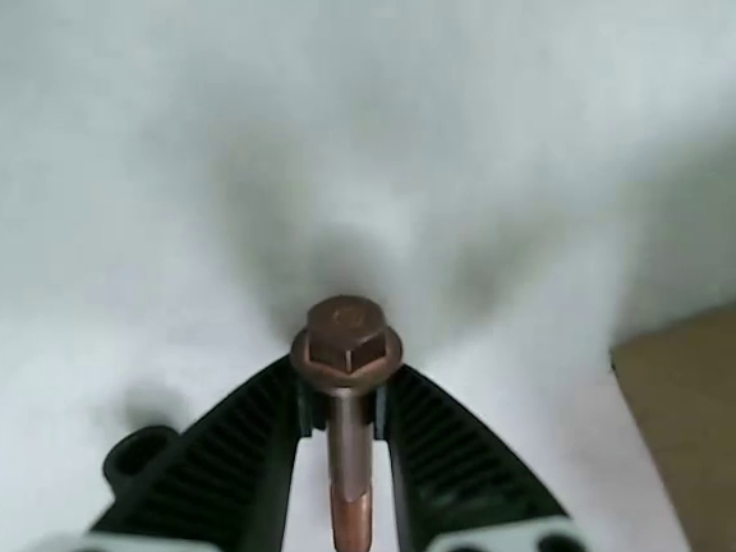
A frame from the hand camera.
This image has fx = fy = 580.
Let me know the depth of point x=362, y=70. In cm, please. 9.5 cm.
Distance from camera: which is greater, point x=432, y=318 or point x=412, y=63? Point x=432, y=318.
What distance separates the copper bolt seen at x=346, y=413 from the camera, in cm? 11.1 cm.
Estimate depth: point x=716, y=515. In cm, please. 7.6 cm.
